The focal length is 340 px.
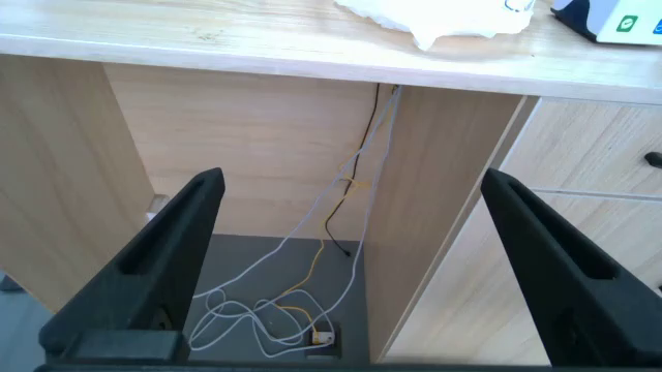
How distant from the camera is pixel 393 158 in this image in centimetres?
88.7

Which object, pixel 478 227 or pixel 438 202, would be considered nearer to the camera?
pixel 478 227

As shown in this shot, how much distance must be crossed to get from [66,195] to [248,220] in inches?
22.32

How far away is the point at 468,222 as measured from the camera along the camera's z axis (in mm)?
477

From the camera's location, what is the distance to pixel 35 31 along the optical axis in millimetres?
315

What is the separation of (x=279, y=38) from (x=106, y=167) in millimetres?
754

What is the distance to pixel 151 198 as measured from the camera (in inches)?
44.23

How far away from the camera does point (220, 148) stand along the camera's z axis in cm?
100.9

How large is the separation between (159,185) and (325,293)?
649mm

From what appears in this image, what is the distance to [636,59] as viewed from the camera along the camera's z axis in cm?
37.8

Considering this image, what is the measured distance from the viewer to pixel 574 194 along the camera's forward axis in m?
0.433

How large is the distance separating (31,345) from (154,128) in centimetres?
74.3

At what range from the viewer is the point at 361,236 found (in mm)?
1270

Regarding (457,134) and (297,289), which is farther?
(297,289)

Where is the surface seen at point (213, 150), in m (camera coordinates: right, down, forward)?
(-0.344, -0.121, 1.017)

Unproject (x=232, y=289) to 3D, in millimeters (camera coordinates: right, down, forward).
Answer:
(-327, 327, 1151)

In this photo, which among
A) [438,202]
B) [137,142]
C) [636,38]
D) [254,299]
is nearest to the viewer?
[636,38]

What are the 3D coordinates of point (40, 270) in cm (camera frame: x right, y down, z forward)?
(-59.3, 16.1, 70.8)

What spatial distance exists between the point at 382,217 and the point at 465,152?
523mm

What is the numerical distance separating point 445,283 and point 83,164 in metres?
0.828

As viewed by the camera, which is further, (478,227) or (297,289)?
(297,289)

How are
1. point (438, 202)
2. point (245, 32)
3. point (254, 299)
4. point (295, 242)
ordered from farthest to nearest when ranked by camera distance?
point (295, 242) → point (254, 299) → point (438, 202) → point (245, 32)

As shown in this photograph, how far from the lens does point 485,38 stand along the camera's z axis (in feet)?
1.235
